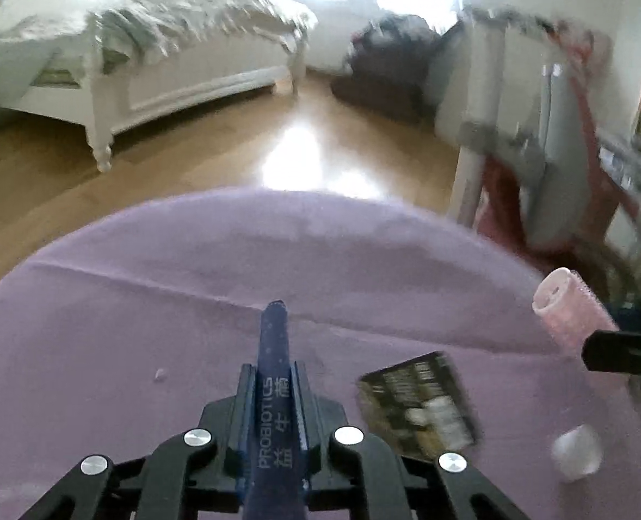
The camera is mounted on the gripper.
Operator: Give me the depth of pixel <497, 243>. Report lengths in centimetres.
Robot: around 67.1 cm
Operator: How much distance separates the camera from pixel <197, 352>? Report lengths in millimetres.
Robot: around 147 mm
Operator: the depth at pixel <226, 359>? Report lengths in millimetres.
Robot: around 148 mm
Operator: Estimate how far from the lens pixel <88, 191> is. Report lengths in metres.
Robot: around 1.088 m
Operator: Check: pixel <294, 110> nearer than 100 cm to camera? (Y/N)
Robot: N
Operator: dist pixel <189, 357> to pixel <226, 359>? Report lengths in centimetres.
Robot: around 1.8 cm
